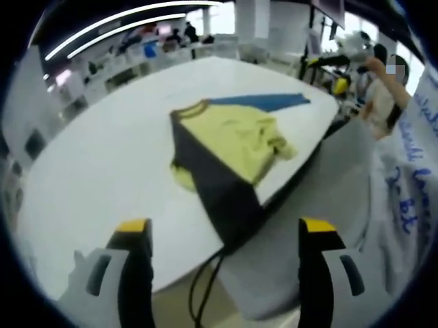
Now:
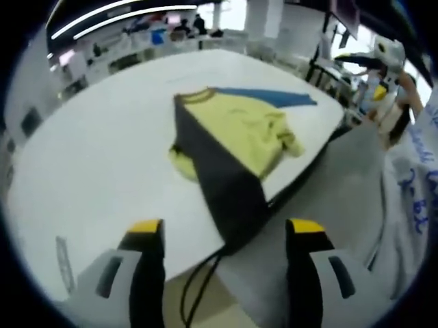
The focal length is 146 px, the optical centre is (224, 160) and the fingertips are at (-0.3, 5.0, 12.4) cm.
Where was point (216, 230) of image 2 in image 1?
[215, 234]
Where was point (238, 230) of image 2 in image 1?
[235, 233]
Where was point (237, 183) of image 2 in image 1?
[232, 192]
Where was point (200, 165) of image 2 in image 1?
[198, 177]
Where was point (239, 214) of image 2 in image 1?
[235, 219]
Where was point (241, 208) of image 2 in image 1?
[237, 214]
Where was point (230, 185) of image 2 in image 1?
[226, 194]
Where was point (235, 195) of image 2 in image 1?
[230, 202]
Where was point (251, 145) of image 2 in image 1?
[243, 154]
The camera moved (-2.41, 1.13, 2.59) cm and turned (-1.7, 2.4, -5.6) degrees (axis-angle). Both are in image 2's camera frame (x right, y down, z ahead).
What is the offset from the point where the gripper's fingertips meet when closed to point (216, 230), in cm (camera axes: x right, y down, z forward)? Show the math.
Match in image 1: (215, 234)
Lens distortion: small
With the camera's turn undone = (215, 234) rotated by (1.7, -2.4, 5.6) degrees = (202, 227)
Shift in x = 202 - 216 = -14 px
Pixels from centre = 202 - 224 = -22 px
Depth = (focal length * move right - pixels from centre * move ahead) / shift = (146 * (-2.41) - (-22) * 2.59) / (-14) = (-351.86 - (-56.98)) / (-14) = -294.88 / (-14) = 21.1 cm
Right of the camera ~ -1.2 cm
Down from the camera ~ 11.0 cm
Offset = (right, down, depth) - fingertips = (-1.2, 11.0, 21.1) - (-0.3, 5.0, 12.4) = (-0.9, 6.0, 8.7) cm
Would the fingertips close on that exact spot? no
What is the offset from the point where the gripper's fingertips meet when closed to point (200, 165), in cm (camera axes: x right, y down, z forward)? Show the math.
Match in image 1: (198, 177)
Lens distortion: small
With the camera's turn undone = (198, 177) rotated by (1.7, -2.4, 5.6) degrees = (190, 170)
Shift in x = 190 - 200 = -10 px
Pixels from centre = 190 - 224 = -34 px
Depth = (focal length * move right - pixels from centre * move ahead) / shift = (146 * (-2.41) - (-34) * 2.59) / (-10) = (-351.86 - (-88.06)) / (-10) = -263.8 / (-10) = 26.4 cm
Right of the camera ~ -4.3 cm
Down from the camera ~ 0.7 cm
Offset = (right, down, depth) - fingertips = (-4.3, 0.7, 26.4) - (-0.3, 5.0, 12.4) = (-4.0, -4.3, 14.0) cm
Would the fingertips close on that exact spot? no
